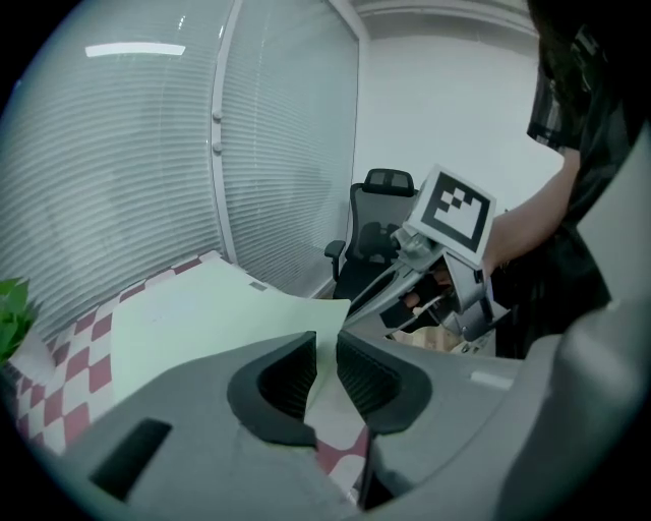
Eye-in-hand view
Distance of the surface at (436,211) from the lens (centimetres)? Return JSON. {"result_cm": 9.8}
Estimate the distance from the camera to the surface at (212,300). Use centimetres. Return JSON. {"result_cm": 18.7}
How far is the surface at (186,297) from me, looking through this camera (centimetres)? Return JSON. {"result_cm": 18.6}
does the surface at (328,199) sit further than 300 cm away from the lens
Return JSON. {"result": false}
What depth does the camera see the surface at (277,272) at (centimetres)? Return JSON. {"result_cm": 81.6}
